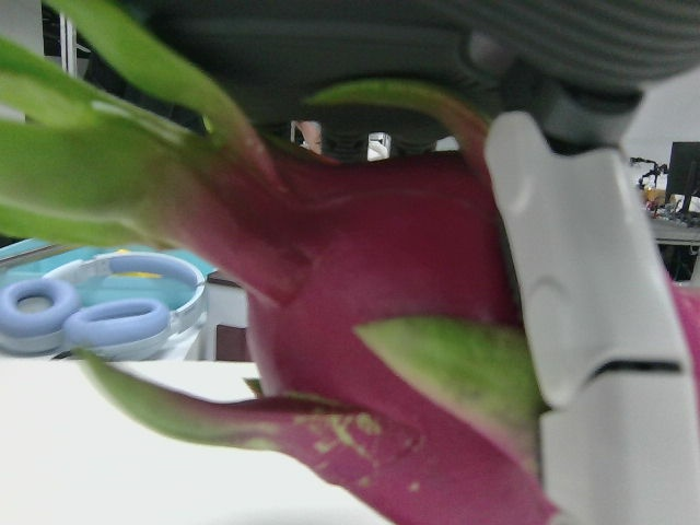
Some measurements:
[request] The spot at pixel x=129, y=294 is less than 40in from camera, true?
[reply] Yes
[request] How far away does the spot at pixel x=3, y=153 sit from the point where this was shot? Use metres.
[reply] 0.083m
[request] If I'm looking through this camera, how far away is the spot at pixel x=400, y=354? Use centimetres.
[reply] 9.2cm
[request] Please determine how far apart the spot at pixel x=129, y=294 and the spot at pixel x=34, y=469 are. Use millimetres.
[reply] 359mm
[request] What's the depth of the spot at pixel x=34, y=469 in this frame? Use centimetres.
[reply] 30.5cm
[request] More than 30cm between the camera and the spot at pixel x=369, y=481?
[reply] No
